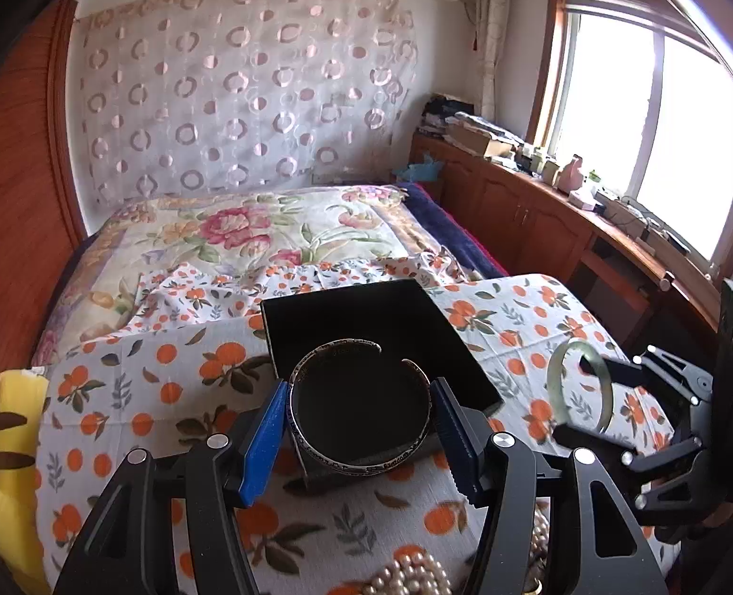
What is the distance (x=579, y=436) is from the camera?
11.3cm

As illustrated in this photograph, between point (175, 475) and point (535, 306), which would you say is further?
point (535, 306)

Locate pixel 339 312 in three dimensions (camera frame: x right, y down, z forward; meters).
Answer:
(-0.021, 0.011, 0.226)

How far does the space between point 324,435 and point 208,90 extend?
1.956 metres

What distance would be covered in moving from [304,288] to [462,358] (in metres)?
0.571

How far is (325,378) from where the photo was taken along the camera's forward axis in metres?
0.136

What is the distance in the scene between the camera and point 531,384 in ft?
0.792

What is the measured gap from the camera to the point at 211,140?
1454 millimetres

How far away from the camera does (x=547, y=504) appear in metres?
0.150

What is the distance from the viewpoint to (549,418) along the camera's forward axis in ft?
0.695

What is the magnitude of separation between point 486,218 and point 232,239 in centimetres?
134.7

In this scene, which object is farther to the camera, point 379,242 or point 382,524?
point 379,242

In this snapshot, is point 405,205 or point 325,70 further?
point 325,70

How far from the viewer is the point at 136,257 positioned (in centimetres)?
69.9

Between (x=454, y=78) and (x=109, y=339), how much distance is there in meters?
2.472

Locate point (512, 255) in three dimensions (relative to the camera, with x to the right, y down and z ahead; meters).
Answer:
(0.787, -0.234, 1.432)

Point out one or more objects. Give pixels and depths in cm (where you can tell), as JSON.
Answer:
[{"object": "wooden cabinet", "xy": [528, 215], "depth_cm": 128.0}, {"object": "silver cuff bracelet", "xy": [314, 450]}, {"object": "open black box", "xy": [362, 315], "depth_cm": 23.6}, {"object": "floral cover", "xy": [229, 230], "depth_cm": 91.0}]

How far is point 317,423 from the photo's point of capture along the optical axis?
12.6 centimetres
